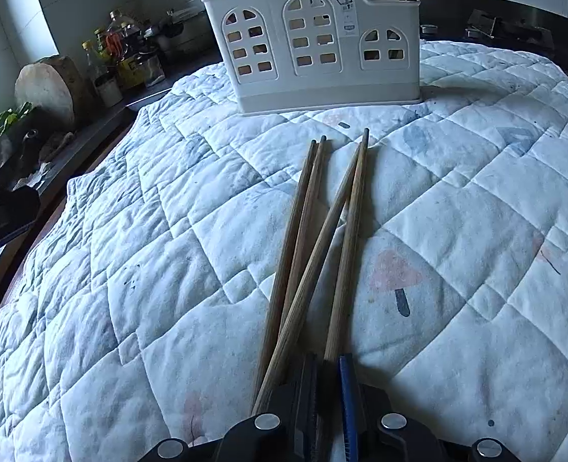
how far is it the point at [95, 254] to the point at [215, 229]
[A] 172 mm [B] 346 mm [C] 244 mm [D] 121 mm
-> D
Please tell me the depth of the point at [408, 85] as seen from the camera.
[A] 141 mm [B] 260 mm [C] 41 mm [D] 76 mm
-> B
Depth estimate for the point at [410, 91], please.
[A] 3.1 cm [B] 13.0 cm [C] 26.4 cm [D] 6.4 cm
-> C
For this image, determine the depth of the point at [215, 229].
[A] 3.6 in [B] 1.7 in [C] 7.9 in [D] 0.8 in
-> C
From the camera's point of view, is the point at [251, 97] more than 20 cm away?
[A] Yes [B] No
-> A
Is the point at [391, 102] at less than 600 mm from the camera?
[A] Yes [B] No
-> A
